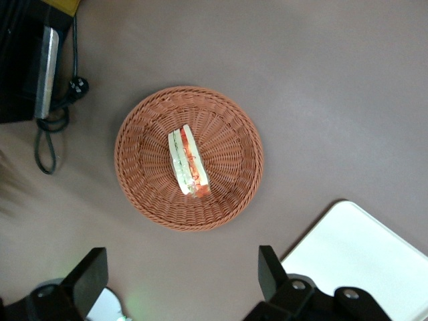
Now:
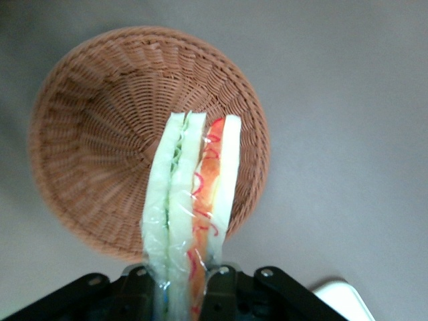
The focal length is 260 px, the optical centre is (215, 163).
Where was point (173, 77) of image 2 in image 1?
[184, 111]
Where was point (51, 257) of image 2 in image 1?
[151, 245]
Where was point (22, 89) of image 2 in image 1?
[99, 150]
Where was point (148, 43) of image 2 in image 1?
[163, 99]
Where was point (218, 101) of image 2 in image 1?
[217, 115]
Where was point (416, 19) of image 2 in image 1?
[327, 11]
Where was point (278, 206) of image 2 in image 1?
[280, 166]
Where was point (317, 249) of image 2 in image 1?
[317, 185]
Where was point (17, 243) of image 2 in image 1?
[128, 242]
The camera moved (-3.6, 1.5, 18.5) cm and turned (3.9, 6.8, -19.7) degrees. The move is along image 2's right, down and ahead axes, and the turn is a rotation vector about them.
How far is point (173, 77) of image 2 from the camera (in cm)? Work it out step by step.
In image 1: (184, 111)
Lens distortion: small
Corrected for the turn = (184, 111) rotated by (-3.9, -6.8, 19.7) degrees = (170, 115)
Disparity in y = 115 − 77 = 38 px
Pixels from centre = 115 − 163 = -48 px
Depth = (focal length × move down − pixels from centre × move ahead) / disparity = (260 × 1.5 − (-48) × 18.5) / 38 = (390 − (-888)) / 38 = 1278 / 38 = 33.6 cm
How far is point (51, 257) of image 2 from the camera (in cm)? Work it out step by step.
In image 1: (151, 245)
Lens distortion: small
Corrected for the turn = (151, 245) rotated by (-3.9, -6.8, 19.7) degrees = (87, 235)
Disparity in x = 87 − 51 = 36 px
Pixels from centre = 87 − 215 = -128 px
Depth = (focal length × move right − pixels from centre × move ahead) / disparity = (260 × (-3.6) − (-128) × 18.5) / 36 = (-936 − (-2368)) / 36 = 1432 / 36 = 39.8 cm
